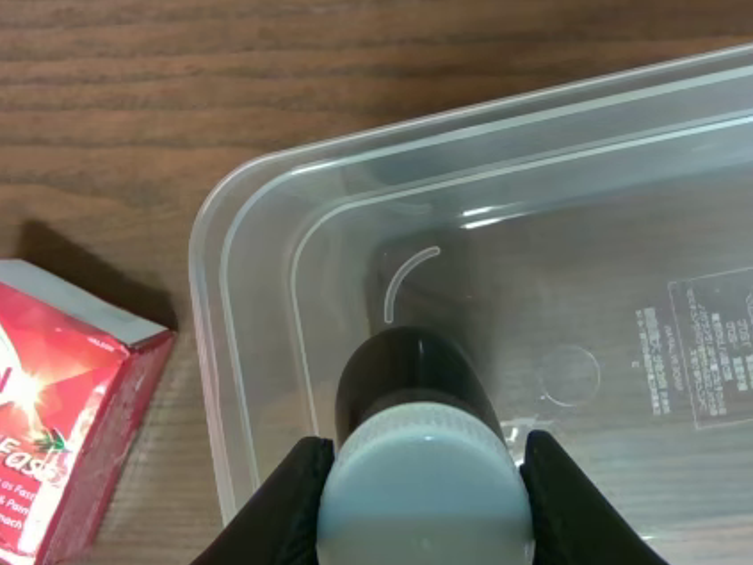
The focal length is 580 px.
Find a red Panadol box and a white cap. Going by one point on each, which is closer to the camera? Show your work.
Red Panadol box: at (20, 403), depth: about 18.0 cm
White cap: at (424, 508), depth: about 7.8 cm
Comparison: 7.8 < 18.0
Closer to the camera: white cap
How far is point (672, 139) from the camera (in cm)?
19.2
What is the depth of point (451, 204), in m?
0.199
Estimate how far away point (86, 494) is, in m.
0.193
